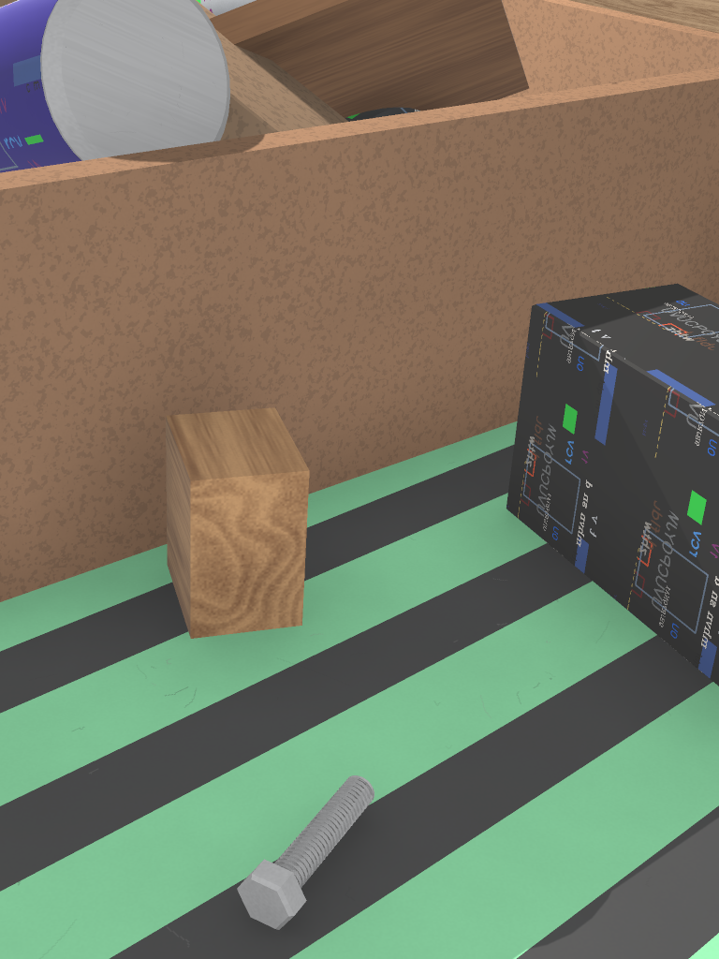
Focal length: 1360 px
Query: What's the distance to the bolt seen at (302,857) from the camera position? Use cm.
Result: 30 centimetres
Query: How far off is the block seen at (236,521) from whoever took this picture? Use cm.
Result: 37 centimetres
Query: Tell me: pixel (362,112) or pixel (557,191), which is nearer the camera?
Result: Pixel (557,191)
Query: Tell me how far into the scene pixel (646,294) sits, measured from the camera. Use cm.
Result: 43 centimetres
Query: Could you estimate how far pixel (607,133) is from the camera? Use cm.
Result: 48 centimetres
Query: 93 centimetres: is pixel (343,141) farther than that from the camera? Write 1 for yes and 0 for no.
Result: 0
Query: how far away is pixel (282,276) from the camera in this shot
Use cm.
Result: 41 centimetres
